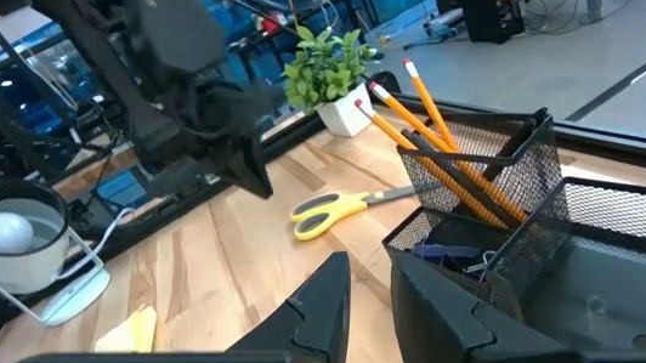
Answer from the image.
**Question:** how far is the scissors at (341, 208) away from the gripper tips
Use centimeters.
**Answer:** Roughly 36 centimeters

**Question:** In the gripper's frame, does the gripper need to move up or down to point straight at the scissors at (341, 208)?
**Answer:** Down

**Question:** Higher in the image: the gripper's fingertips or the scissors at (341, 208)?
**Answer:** The scissors at (341, 208)

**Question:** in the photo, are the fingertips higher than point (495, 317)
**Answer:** Yes

